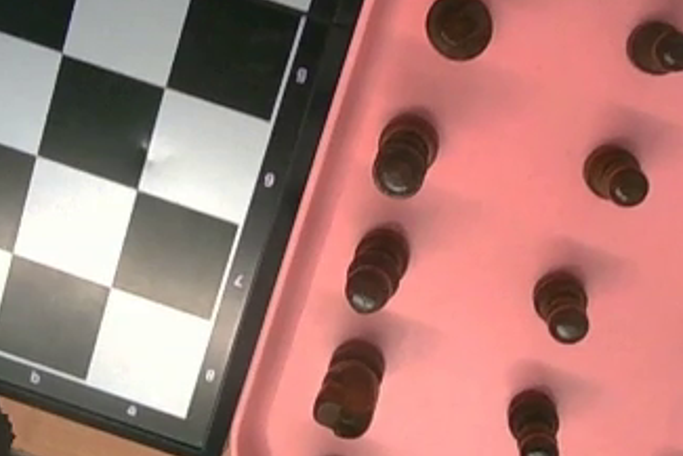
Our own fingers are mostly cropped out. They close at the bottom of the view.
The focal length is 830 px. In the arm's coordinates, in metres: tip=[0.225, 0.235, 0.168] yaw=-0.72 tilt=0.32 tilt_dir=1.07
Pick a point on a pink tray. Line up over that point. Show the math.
Pink tray: pixel (557, 93)
Spot straight below the gripper: (448, 185)
Offset right in the image ≈ 0.032 m
Offset up in the image ≈ 0.028 m
Image right, in the arm's axes = (cos(yaw), sin(yaw)) = (cos(-0.72), sin(-0.72)) = (0.752, -0.659)
Image up, in the arm's axes = (-sin(yaw), cos(yaw)) = (0.659, 0.752)
Move = offset right · image right + offset up · image up = 0.032 · (0.752, -0.659) + 0.028 · (0.659, 0.752) = (0.043, 0.000) m
Target = tip + move = (0.225, 0.235) + (0.043, 0.000) = (0.268, 0.235) m
Distance to move = √(0.043² + 0.000²) = 0.043 m
Lined up before moving (within 0.02 m)? 0.043 ≥ 0.02, so no
